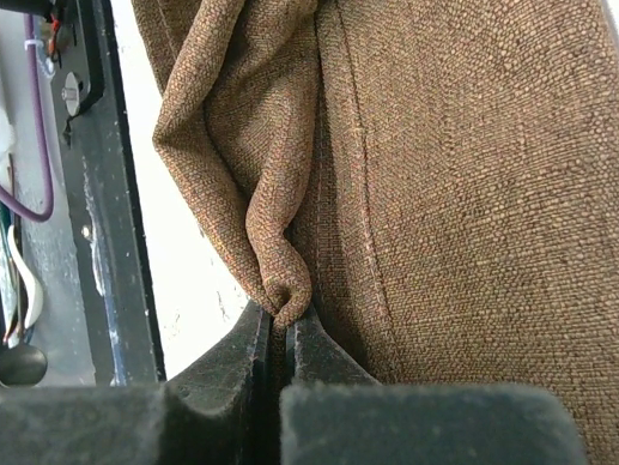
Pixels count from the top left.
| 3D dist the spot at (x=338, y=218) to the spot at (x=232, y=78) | 5.0 cm |
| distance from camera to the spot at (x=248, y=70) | 13.3 cm |
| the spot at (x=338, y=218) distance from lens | 13.8 cm |
